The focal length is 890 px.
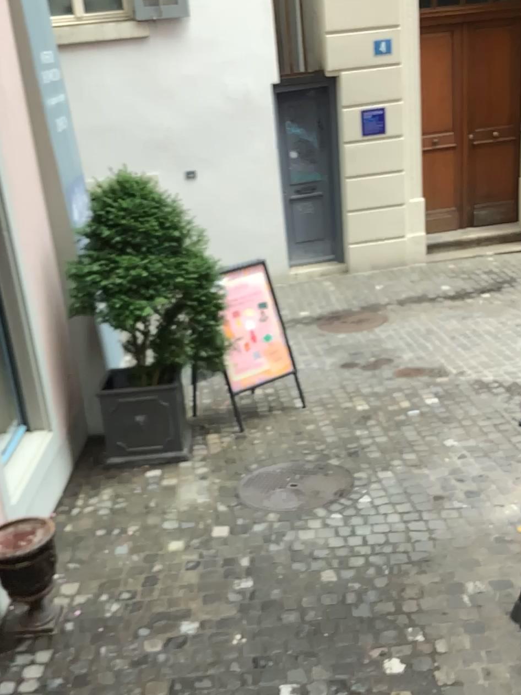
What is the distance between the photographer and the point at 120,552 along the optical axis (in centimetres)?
478

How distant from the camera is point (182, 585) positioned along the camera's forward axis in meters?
4.41

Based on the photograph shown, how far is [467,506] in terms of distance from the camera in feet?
15.8

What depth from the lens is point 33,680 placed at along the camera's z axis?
3831 millimetres

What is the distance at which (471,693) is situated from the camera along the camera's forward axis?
3490mm

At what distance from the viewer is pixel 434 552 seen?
14.6ft

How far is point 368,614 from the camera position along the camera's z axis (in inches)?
159
